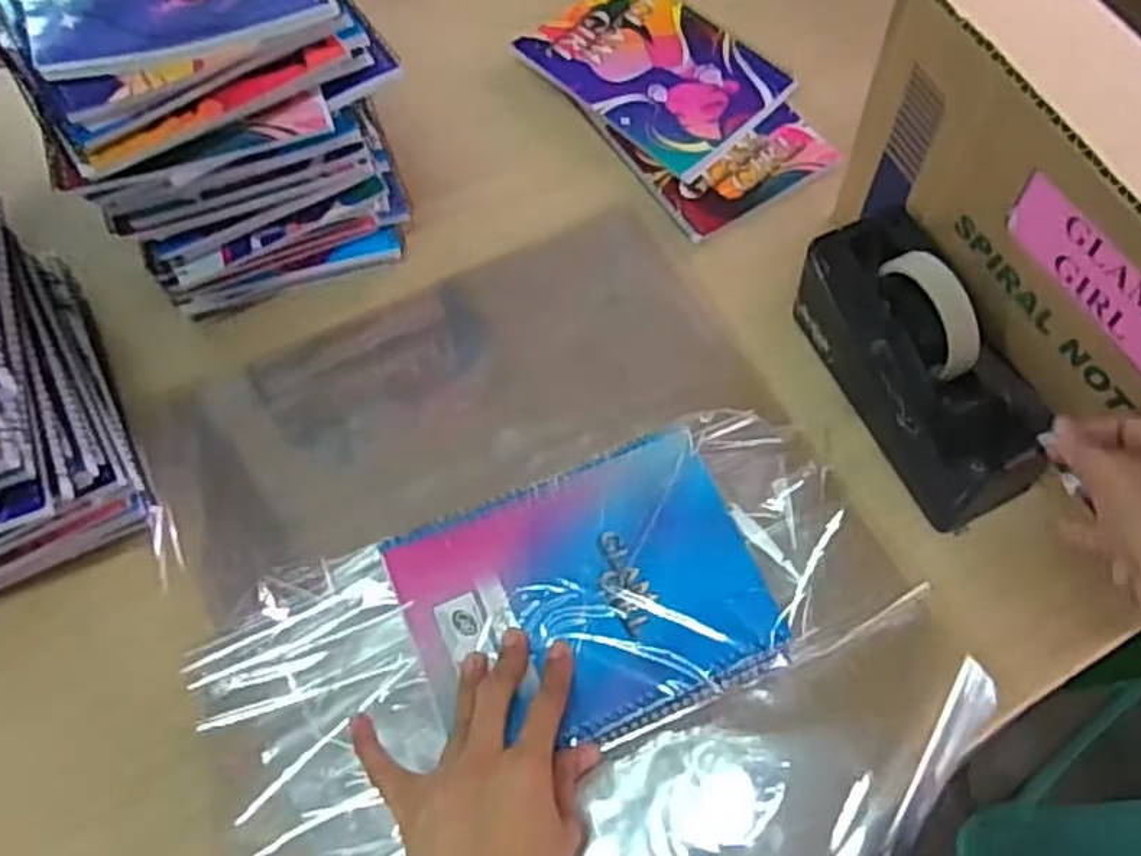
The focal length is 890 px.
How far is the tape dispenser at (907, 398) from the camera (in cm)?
60.1
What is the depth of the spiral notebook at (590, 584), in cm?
52.7
